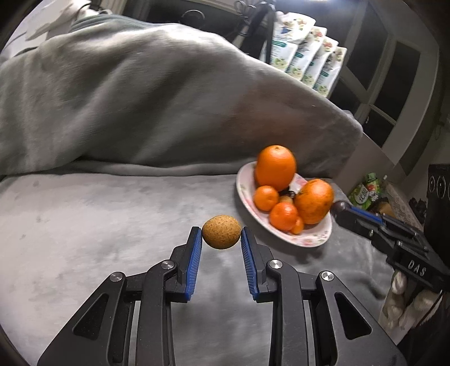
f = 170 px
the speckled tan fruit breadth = 1.1 inches
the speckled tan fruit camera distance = 4.4 inches
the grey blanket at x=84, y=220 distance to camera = 6.0 inches
